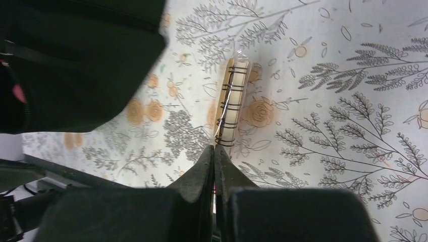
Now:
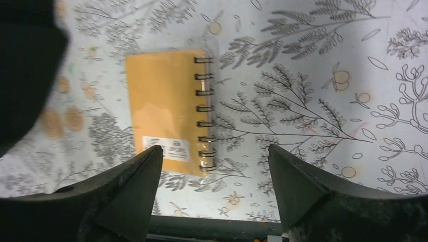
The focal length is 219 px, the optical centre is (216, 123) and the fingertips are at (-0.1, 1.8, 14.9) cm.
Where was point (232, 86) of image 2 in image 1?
[307, 106]
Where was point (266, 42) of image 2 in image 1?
[350, 71]
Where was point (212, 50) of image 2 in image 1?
[294, 70]
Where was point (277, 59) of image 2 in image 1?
[358, 87]
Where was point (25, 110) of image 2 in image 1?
[121, 96]
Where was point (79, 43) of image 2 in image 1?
[174, 48]
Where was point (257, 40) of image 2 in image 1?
[341, 67]
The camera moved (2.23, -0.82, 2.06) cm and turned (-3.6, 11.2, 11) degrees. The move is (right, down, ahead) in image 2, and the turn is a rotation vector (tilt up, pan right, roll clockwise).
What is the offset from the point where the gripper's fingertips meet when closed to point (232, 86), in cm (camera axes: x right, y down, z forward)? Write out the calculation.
Match in image 1: (307, 106)
Lens distortion: small
Without the rotation = (307, 106) rotated by (3.6, -11.2, -11) degrees = (255, 81)
Disparity in x = 255 - 232 = 23 px
Pixels from centre = 255 - 216 = 39 px
Depth = (focal length * move right - pixels from centre * move ahead) / disparity = (219 * 2.23 - 39 * 2.06) / 23 = (488.37 - 80.34) / 23 = 408.03 / 23 = 17.7 cm
Right of the camera = (x - centre x) * depth / focal length = (232 - 216) * 17.7 / 219 = 1.3 cm
Down from the camera = (y - centre y) * depth / focal length = (86 - 123) * 17.7 / 219 = -3.0 cm
Offset = (right, down, depth) - fingertips = (1.3, -3.0, 17.7) - (-0.1, 1.8, 14.9) = (1.4, -4.8, 2.8) cm
Is that point where the fingertips would close? no
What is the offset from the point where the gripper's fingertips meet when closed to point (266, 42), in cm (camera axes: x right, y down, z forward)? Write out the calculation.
Match in image 1: (350, 71)
Lens distortion: small
Without the rotation = (350, 71) rotated by (3.6, -11.2, -11) degrees = (287, 42)
Disparity in x = 287 - 266 = 21 px
Pixels from centre = 287 - 216 = 71 px
Depth = (focal length * move right - pixels from centre * move ahead) / disparity = (219 * 2.23 - 71 * 2.06) / 21 = (488.37 - 146.26) / 21 = 342.11 / 21 = 16.3 cm
Right of the camera = (x - centre x) * depth / focal length = (266 - 216) * 16.3 / 219 = 3.7 cm
Down from the camera = (y - centre y) * depth / focal length = (42 - 123) * 16.3 / 219 = -6.0 cm
Offset = (right, down, depth) - fingertips = (3.7, -6.0, 16.3) - (-0.1, 1.8, 14.9) = (3.8, -7.8, 1.4) cm
Is that point where the fingertips would close? no
